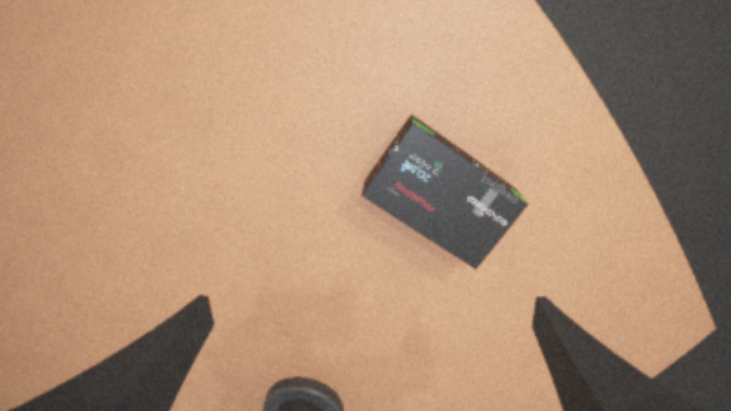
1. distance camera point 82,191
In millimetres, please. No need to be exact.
430
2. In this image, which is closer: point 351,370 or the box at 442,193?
box at 442,193
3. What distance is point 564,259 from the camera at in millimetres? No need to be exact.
422
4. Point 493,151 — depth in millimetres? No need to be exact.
392
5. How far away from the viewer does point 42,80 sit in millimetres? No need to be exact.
393
